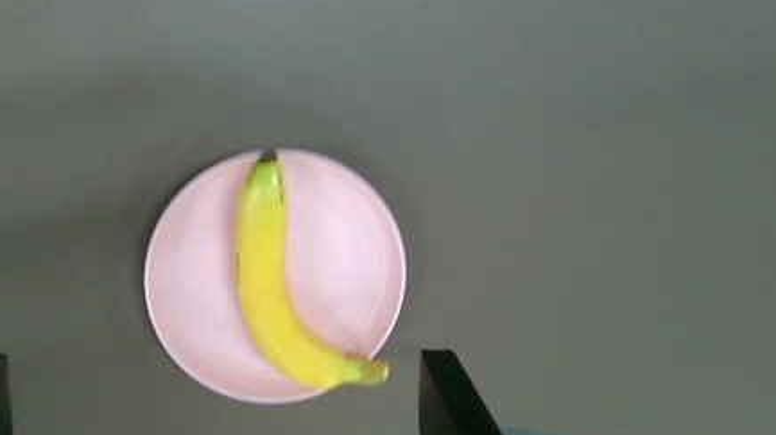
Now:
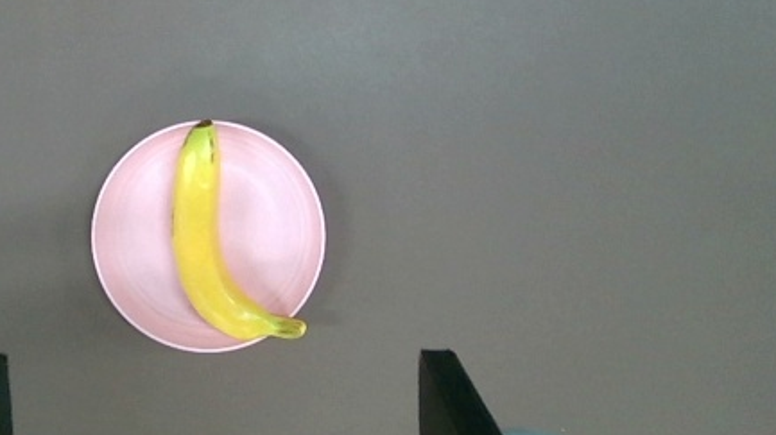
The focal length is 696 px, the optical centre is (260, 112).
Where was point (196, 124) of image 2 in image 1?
[258, 157]
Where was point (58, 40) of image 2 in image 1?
[86, 63]
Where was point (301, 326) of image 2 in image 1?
[384, 370]
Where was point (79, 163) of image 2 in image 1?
[121, 203]
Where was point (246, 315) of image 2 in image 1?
[322, 361]
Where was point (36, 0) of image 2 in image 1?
[57, 18]
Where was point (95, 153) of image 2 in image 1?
[139, 190]
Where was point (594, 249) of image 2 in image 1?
[686, 260]
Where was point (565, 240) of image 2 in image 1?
[657, 252]
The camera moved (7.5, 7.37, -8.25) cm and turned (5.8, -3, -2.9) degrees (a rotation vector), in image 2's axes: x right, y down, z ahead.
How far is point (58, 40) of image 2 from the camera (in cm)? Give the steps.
Same point in image 1: (86, 63)
Lens distortion: small
Corrected for the turn = (86, 63) rotated by (-5.8, 3, 2.9) degrees = (126, 126)
Shift in y = 126 - 40 = 86 px
Pixels from centre = 126 - 112 = 14 px
Depth = (focal length · move down - pixels from centre · move ahead) / shift = (696 · 7.37 - 14 · (-8.25)) / 86 = (5129.52 - (-115.5)) / 86 = 5245.02 / 86 = 61.0 cm
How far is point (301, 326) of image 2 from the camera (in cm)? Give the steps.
Same point in image 1: (384, 370)
Lens distortion: small
Corrected for the turn = (384, 370) rotated by (-5.8, 3, 2.9) degrees = (413, 464)
Shift in y = 464 - 326 = 138 px
Pixels from centre = 464 - 112 = 352 px
Depth = (focal length · move down - pixels from centre · move ahead) / shift = (696 · 7.37 - 352 · (-8.25)) / 138 = (5129.52 - (-2904)) / 138 = 8033.52 / 138 = 58.2 cm
